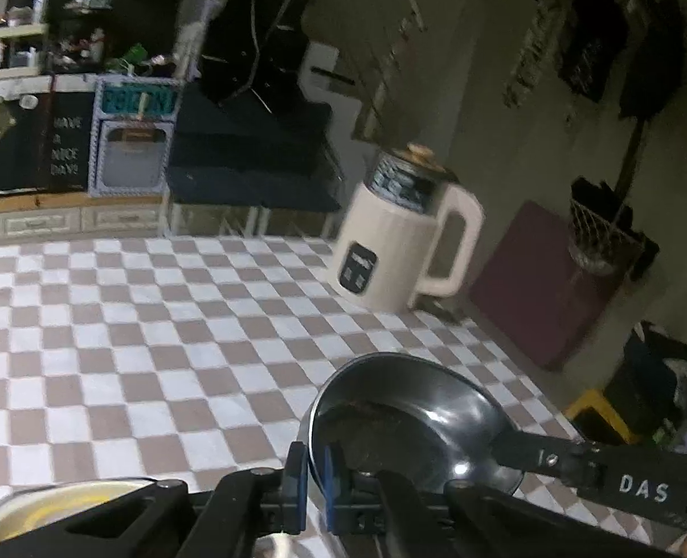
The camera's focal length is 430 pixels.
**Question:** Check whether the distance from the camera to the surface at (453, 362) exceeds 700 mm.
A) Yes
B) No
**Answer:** B

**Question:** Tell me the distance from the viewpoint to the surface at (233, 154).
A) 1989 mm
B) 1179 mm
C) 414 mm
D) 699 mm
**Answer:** A

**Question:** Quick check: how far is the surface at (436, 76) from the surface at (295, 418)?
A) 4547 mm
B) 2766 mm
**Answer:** B

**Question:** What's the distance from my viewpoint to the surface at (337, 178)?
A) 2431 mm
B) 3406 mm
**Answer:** A

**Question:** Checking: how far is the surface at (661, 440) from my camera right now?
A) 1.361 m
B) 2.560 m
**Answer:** A

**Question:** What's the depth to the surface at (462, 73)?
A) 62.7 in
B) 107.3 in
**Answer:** B

